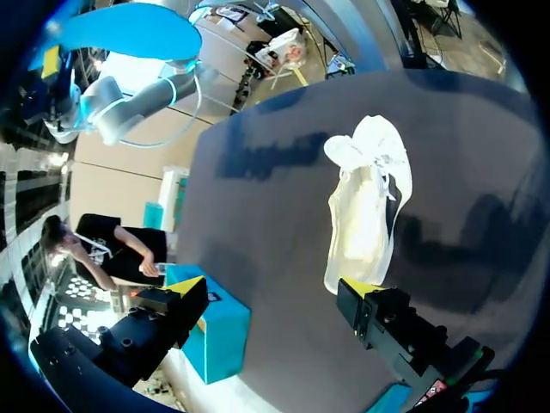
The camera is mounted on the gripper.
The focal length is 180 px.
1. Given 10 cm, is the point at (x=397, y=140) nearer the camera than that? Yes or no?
No
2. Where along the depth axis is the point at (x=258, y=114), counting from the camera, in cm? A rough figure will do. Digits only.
54
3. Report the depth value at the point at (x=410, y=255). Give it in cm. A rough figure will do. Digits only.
22
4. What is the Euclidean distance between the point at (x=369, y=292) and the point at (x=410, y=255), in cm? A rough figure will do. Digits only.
23
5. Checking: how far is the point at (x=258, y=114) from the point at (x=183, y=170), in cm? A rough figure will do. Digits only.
124
